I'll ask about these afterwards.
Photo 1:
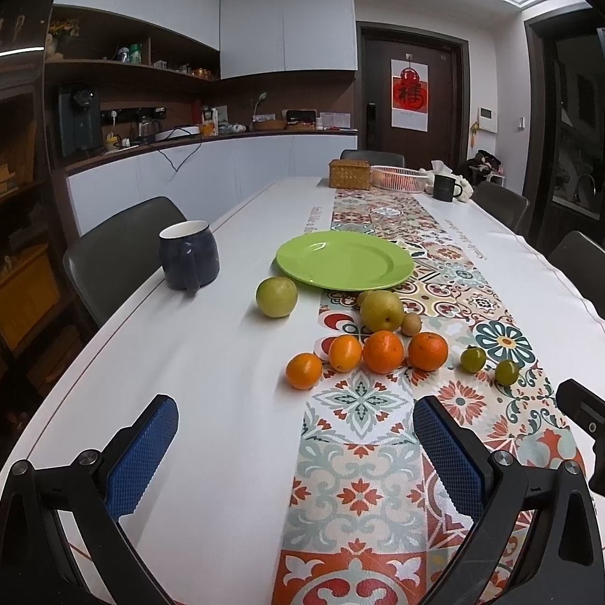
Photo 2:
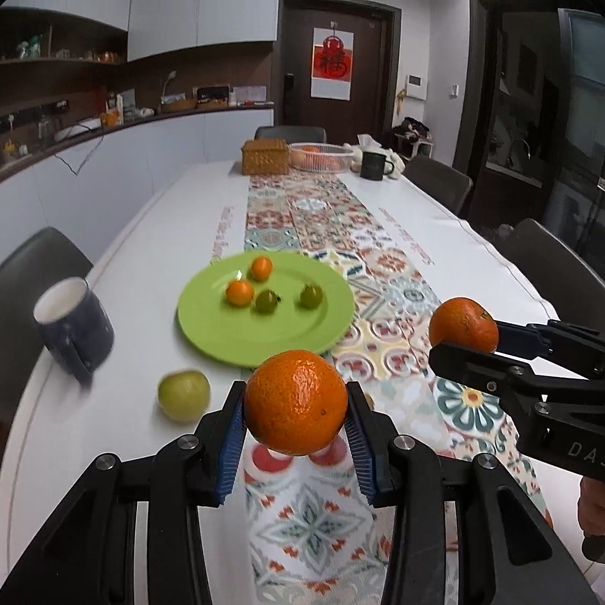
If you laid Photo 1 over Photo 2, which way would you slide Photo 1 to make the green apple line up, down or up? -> down
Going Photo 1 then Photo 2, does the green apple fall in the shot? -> yes
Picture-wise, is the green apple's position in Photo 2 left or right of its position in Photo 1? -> left
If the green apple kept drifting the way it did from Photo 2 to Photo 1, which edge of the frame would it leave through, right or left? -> right
